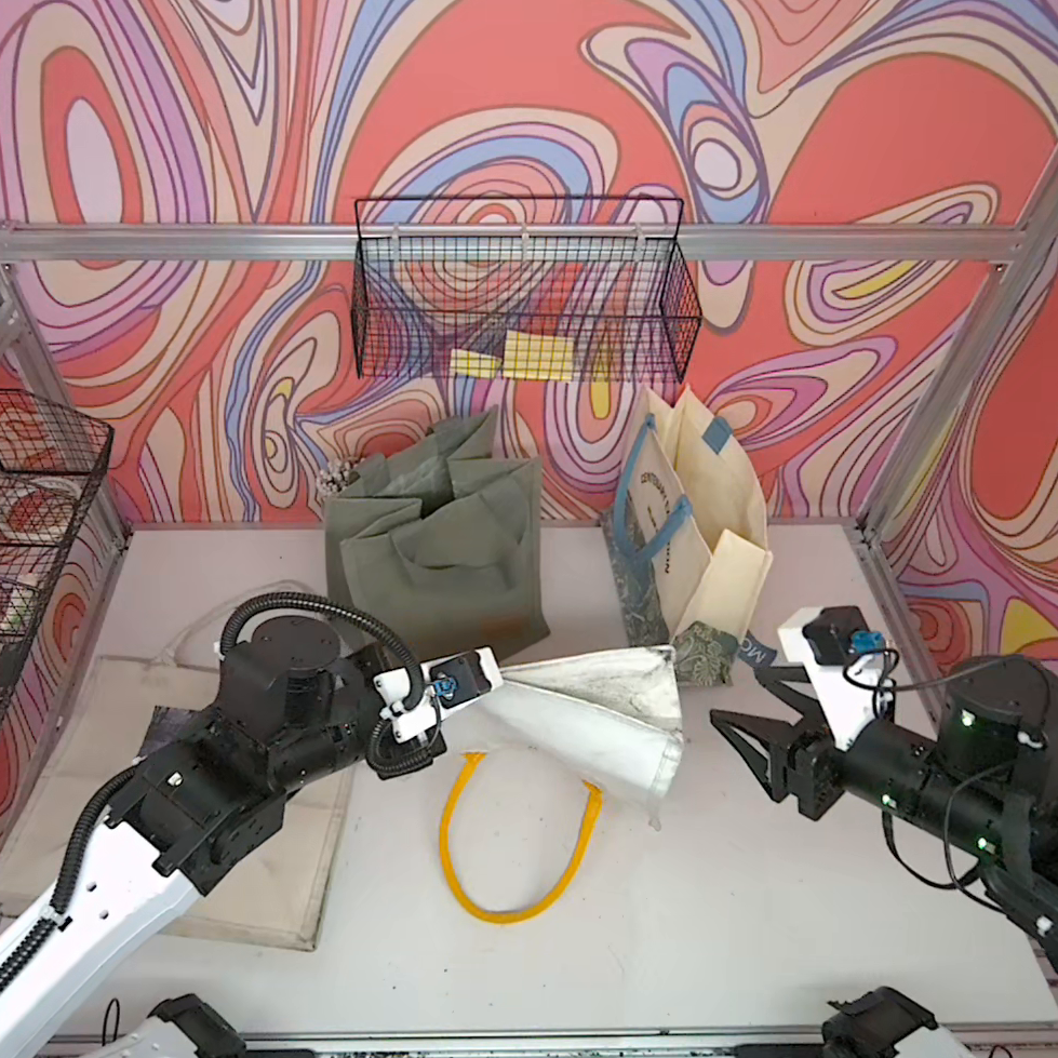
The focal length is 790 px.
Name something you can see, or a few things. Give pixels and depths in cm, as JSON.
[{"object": "beige bag blue handles", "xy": [688, 548], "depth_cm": 92.1}, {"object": "olive green fabric bag", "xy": [433, 534], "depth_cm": 84.3}, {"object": "yellow sticky notes", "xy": [538, 355], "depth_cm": 93.6}]
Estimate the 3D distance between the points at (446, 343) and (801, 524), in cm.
64.0
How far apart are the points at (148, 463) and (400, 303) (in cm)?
45.2
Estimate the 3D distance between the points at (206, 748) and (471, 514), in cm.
41.9
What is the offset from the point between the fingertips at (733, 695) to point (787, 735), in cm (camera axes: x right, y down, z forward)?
0.7, 1.7, -8.7
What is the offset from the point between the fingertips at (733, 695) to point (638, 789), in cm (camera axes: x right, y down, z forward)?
-6.6, 8.5, 4.4
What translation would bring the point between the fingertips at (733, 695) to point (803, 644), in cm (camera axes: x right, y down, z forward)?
0.9, -4.6, -10.8
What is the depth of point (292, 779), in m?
0.540
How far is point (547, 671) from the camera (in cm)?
65.9
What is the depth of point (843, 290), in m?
0.984
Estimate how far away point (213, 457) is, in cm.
117.4
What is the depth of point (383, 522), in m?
0.848
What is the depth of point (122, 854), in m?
0.465
